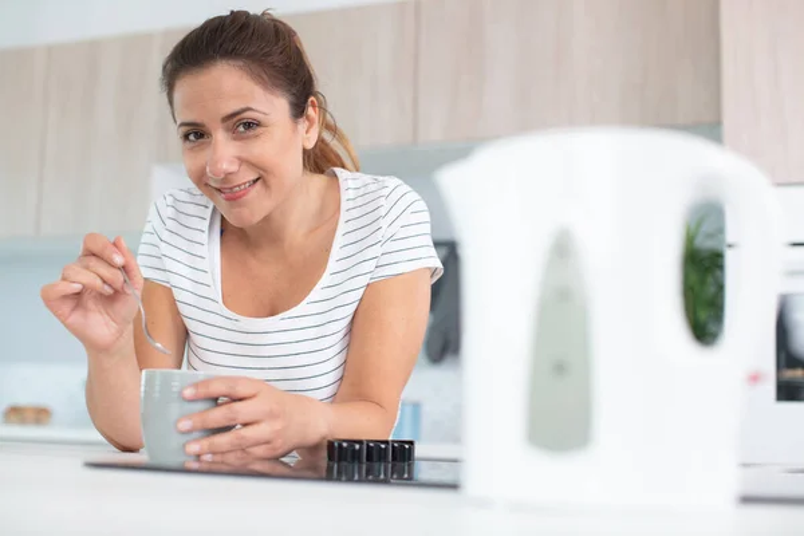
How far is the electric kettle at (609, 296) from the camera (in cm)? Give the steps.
Edge pixels: (609, 126), (609, 503)
Real size ≈ 18.1 cm
Size in the image = 503 − 126 = 377 px
Focal length ≈ 940 px
Depth = focal length × real size ÷ size in the image = 940 × 18.1 ÷ 377 = 45.1 cm
